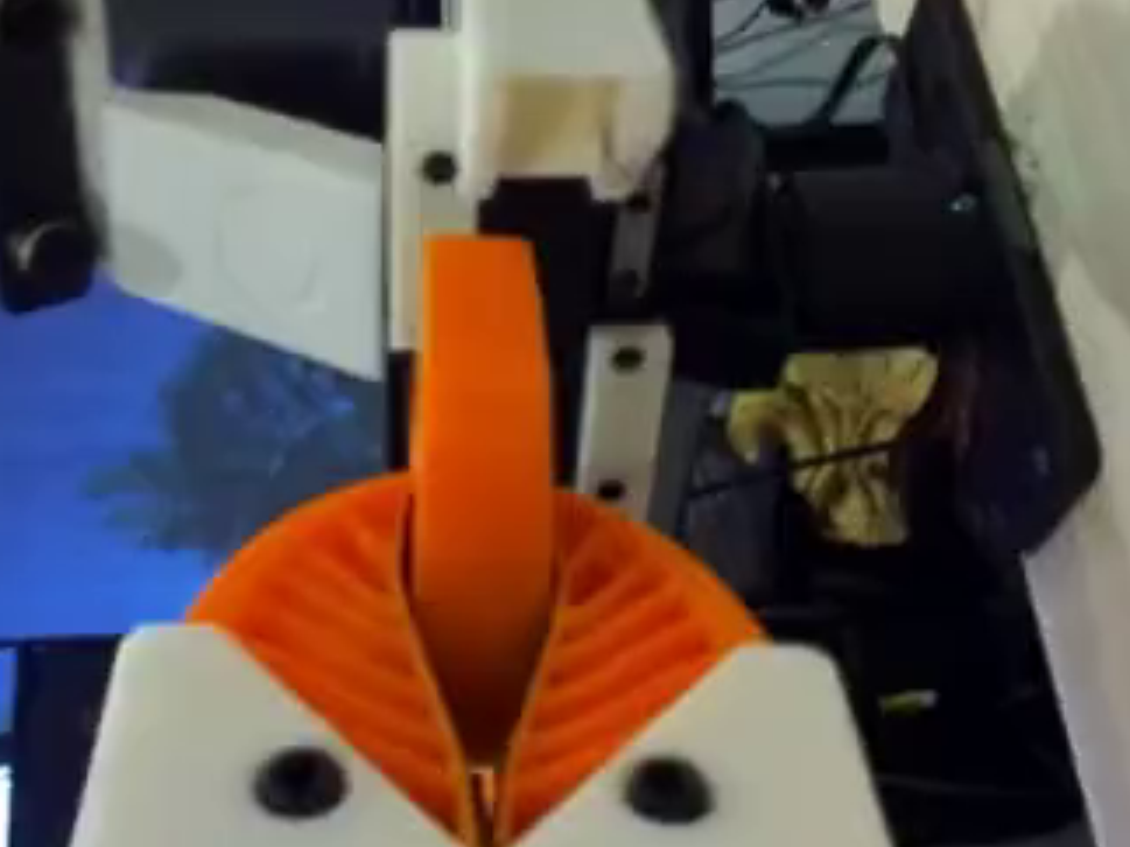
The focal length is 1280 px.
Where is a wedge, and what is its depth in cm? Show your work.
Location: (484, 414)
Edge pixels: (411, 502), (558, 502)
Size in pixels = 558 − 411 = 147 px
Real size ≈ 2.0 cm
Distance = focal length × real size / size in pixels = 1280 × 2.0 / 147 = 17.4 cm
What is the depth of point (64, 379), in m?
2.590
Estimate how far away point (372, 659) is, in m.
0.163
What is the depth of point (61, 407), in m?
2.566
